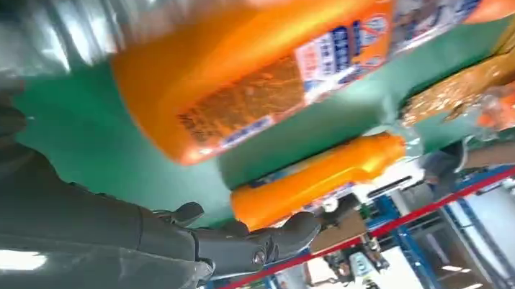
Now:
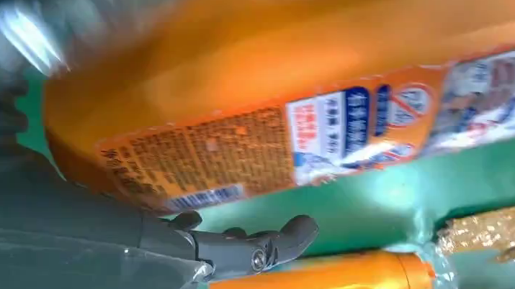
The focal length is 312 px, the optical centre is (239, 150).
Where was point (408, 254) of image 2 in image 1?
[381, 133]
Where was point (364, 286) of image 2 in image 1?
[353, 168]
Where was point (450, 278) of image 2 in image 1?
[416, 143]
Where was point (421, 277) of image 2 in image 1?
[394, 148]
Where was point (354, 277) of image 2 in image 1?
[345, 163]
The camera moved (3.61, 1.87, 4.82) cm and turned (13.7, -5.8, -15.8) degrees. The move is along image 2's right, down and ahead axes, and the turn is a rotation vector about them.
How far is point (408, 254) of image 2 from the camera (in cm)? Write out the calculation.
In image 1: (381, 133)
Lens distortion: small
With the camera's turn undone = (381, 133) rotated by (-13.7, 5.8, 15.8) degrees = (415, 256)
Parallax in x = 415 - 408 = 7 px, too small to triangulate
Estimated depth: about 38.1 cm
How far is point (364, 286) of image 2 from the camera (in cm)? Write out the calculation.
In image 1: (353, 168)
Lens distortion: small
With the camera's turn undone = (353, 168) rotated by (-13.7, 5.8, 15.8) degrees = (377, 286)
Parallax in x = 377 - 364 = 13 px
Pixels from centre = 377 - 239 = 138 px
Depth = (focal length * move right - pixels from centre * move ahead) / parallax = (312 * 3.61 - 138 * 4.82) / 13 = (1126.32 - 665.16) / 13 = 461.16 / 13 = 35.5 cm
